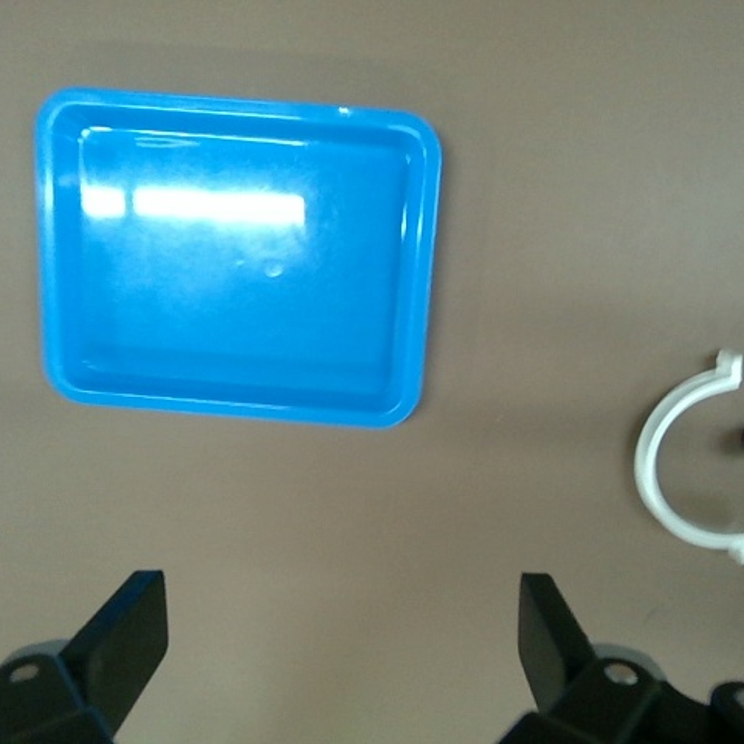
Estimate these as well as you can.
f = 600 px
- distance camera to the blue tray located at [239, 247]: 528mm
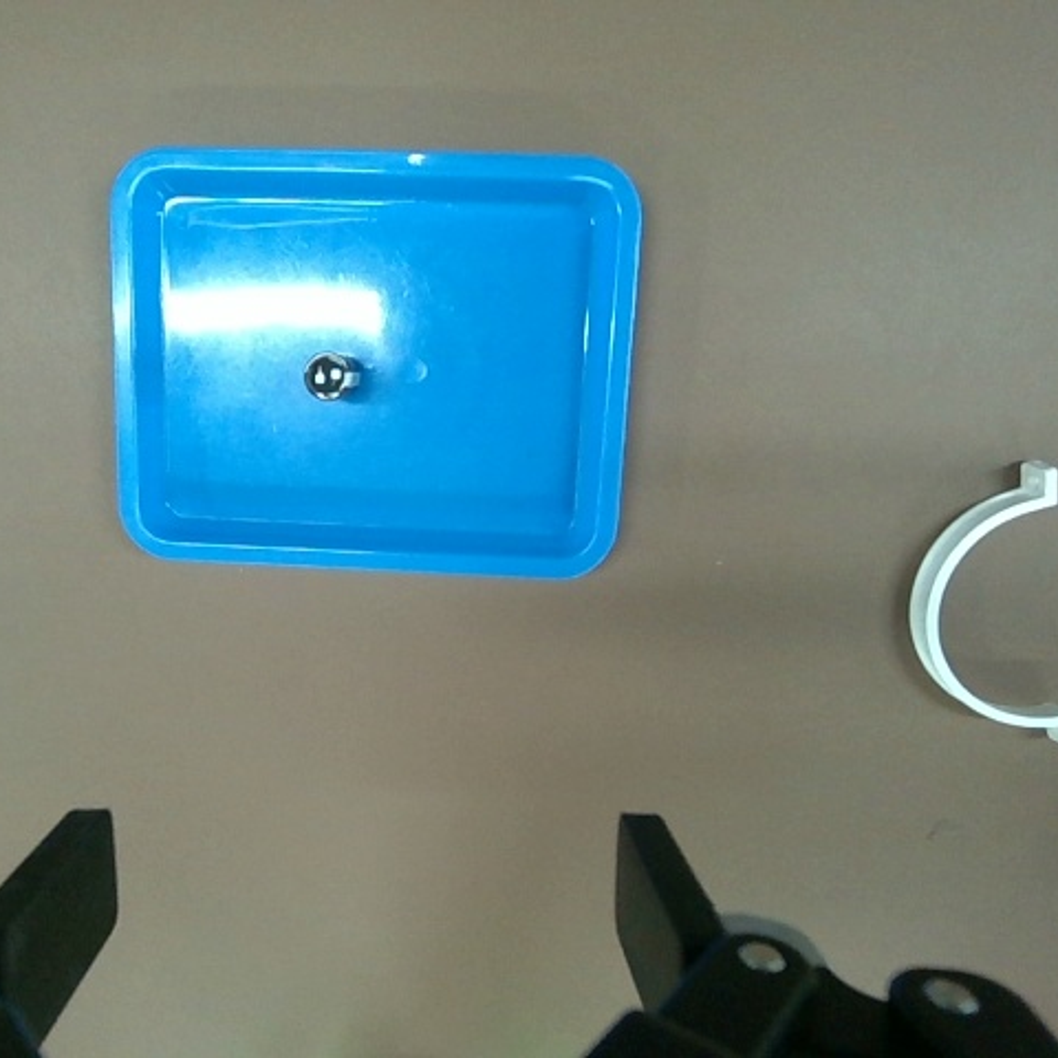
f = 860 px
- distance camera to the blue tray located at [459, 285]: 561mm
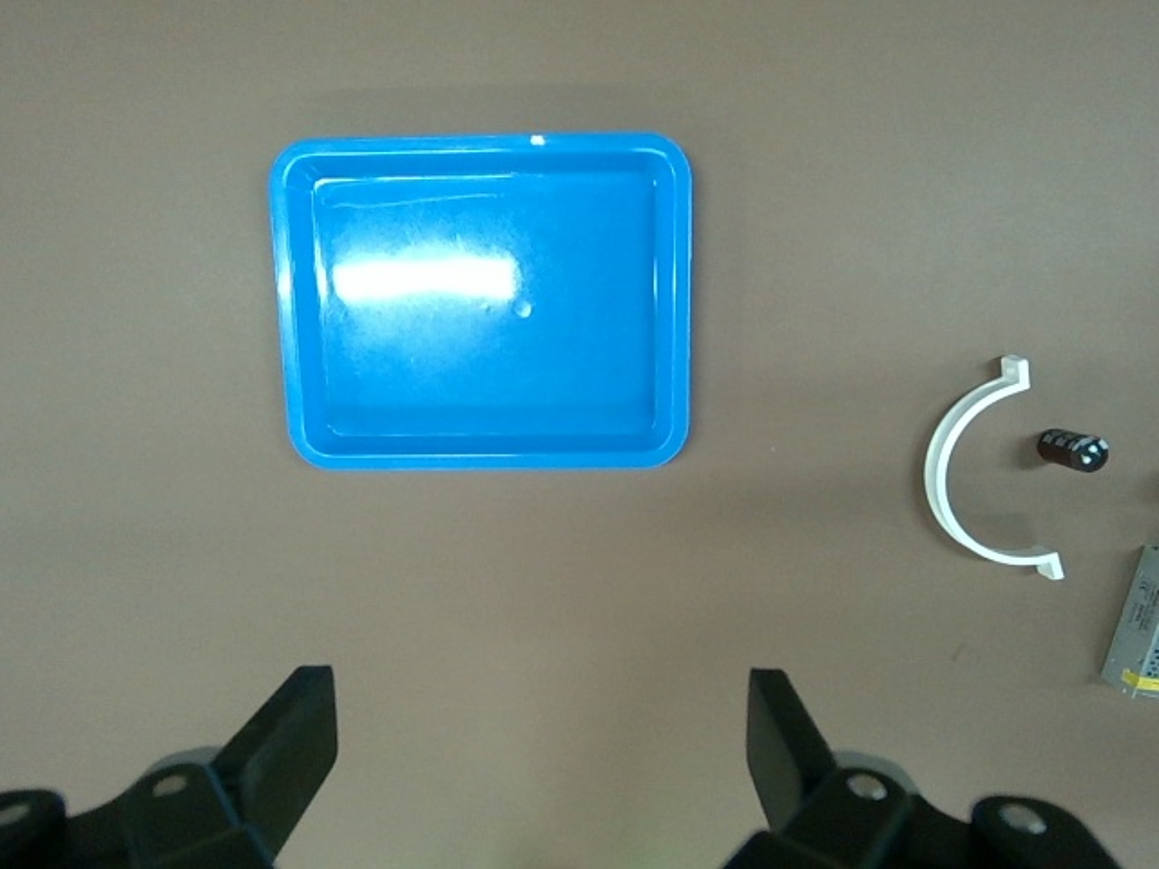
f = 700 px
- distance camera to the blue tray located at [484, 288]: 587mm
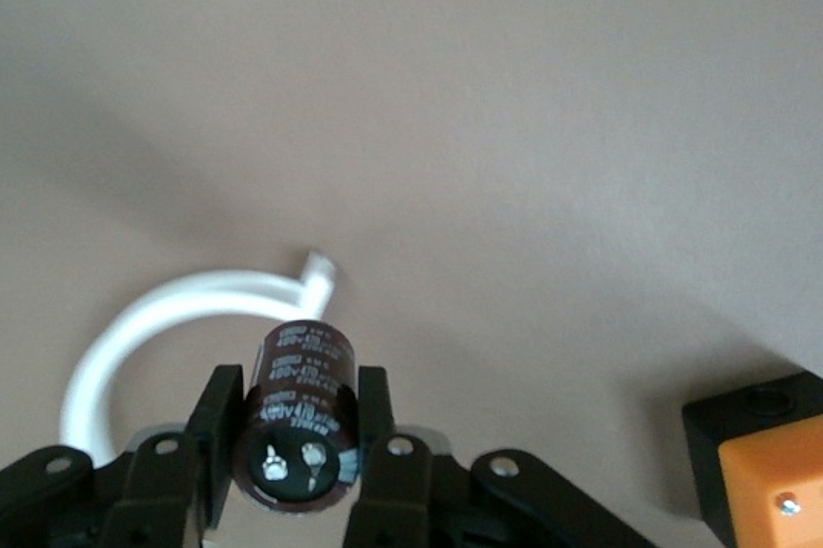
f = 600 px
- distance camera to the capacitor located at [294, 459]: 132mm
